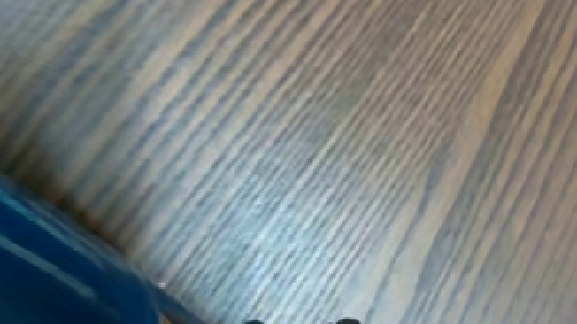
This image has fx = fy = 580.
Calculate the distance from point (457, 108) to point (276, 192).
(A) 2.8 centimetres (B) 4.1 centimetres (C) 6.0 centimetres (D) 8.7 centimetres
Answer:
C
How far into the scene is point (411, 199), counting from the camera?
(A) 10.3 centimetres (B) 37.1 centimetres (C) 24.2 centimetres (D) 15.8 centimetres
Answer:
D
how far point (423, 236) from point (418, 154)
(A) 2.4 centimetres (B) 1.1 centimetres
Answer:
A
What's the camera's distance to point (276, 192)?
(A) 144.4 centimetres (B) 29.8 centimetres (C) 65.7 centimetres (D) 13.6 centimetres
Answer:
D
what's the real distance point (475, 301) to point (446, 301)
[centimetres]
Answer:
1.3 centimetres.
